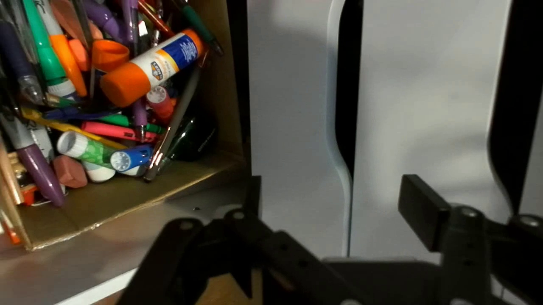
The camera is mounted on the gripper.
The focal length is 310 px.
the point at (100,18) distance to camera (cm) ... 25.8
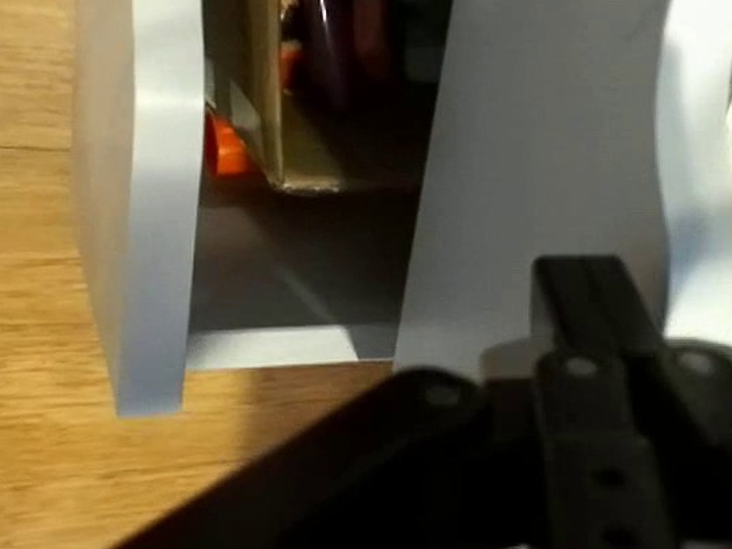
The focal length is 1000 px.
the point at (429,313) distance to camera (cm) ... 26.0
